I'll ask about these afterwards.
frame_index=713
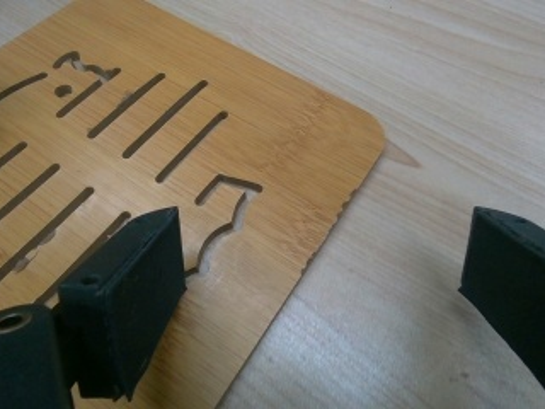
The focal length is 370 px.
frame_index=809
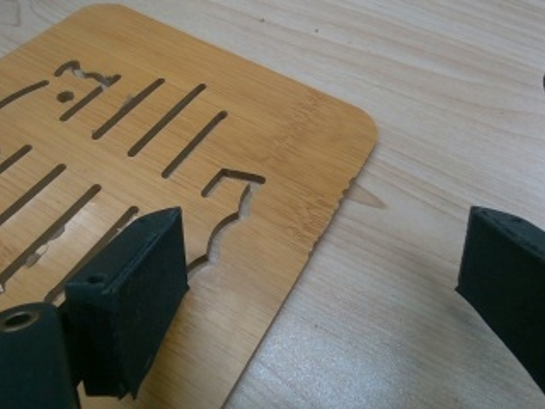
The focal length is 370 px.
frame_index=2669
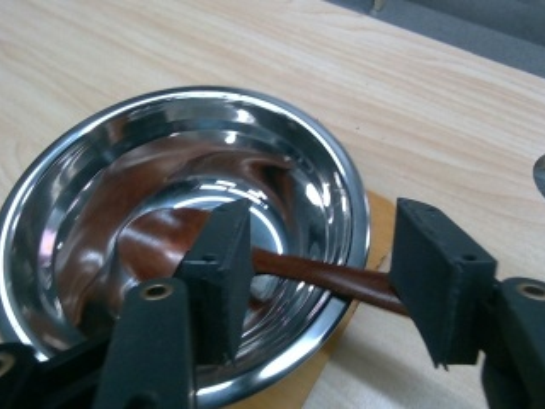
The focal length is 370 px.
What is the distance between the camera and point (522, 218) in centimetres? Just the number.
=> 18.8
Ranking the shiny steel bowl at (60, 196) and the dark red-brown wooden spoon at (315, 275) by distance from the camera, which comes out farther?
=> shiny steel bowl
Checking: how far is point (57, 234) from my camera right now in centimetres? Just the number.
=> 15.0
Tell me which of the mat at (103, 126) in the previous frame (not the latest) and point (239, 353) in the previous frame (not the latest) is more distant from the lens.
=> mat at (103, 126) in the previous frame (not the latest)
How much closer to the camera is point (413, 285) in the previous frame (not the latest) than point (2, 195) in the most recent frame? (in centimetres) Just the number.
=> 10.0
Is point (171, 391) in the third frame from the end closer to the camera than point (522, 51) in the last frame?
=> yes
